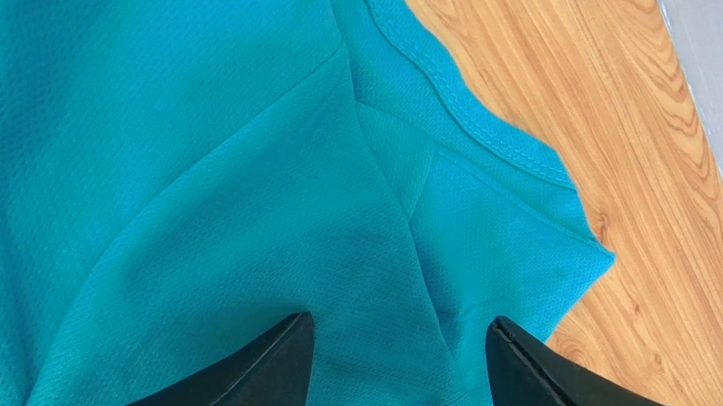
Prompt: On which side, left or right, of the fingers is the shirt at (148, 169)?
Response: Left, as far as I can tell.

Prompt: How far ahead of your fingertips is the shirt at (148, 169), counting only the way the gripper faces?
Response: About 14 millimeters, forward only.

